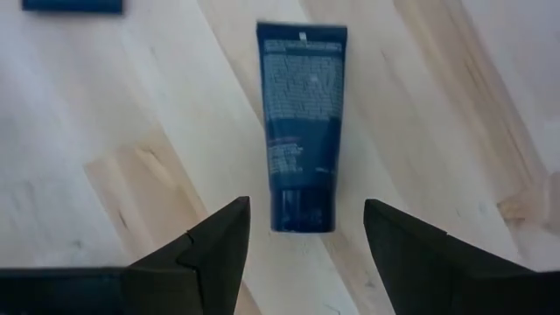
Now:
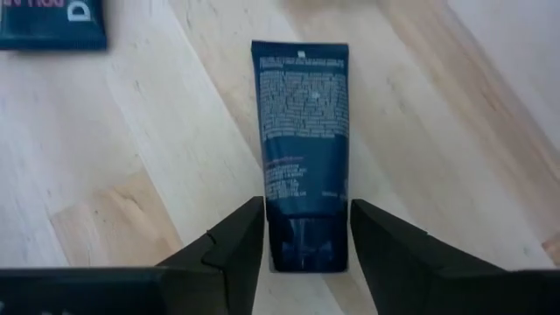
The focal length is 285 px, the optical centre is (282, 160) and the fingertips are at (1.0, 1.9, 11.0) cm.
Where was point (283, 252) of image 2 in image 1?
[282, 215]
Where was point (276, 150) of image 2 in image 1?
[278, 130]
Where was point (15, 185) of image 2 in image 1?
[51, 138]
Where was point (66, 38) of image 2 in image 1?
[84, 0]
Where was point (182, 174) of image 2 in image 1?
[194, 134]
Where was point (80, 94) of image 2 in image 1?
[99, 55]
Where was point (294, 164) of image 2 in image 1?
[293, 143]
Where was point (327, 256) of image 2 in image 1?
[318, 220]
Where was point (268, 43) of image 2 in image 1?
[272, 25]
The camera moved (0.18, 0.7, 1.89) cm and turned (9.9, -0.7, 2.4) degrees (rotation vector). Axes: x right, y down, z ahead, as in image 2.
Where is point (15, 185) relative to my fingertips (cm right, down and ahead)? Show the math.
Same point in image 1: (51, 138)
Lens distortion: small
With the camera's turn undone = (51, 138) rotated by (-9.9, 0.7, -2.4) degrees = (56, 197)
Disparity in x = 56 − 15 = 41 px
Pixels from centre = 56 − 282 = -226 px
Depth = (focal length × move right − pixels from centre × move ahead) ÷ disparity = (285 × 0.18 − (-226) × 1.89) ÷ 41 = (51.3 − (-427.14)) ÷ 41 = 478.44 ÷ 41 = 11.7 cm
Right of the camera ≈ -11.1 cm
Down from the camera ≈ 1.1 cm
From the fingertips = (right, down, depth) − fingertips = (-11.1, 1.1, 11.7) − (1.0, 1.9, 11.0) = (-12.1, -0.8, 0.7) cm
If I closed now, would that point be between the fingertips? no
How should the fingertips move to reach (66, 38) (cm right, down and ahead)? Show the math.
Same point in image 1: (84, 0)
Lens distortion: small
With the camera's turn undone = (84, 0) rotated by (-9.9, 0.7, -2.4) degrees = (98, 68)
Disparity in x = 98 − 66 = 32 px
Pixels from centre = 98 − 282 = -184 px
Depth = (focal length × move right − pixels from centre × move ahead) ÷ disparity = (285 × 0.18 − (-184) × 1.89) ÷ 32 = (51.3 − (-347.76)) ÷ 32 = 399.06 ÷ 32 = 12.5 cm
Right of the camera ≈ -9.6 cm
Down from the camera ≈ -5.5 cm
From the fingertips = (right, down, depth) − fingertips = (-9.6, -5.5, 12.5) − (1.0, 1.9, 11.0) = (-10.6, -7.4, 1.5) cm
If I closed now, would that point be between the fingertips? no
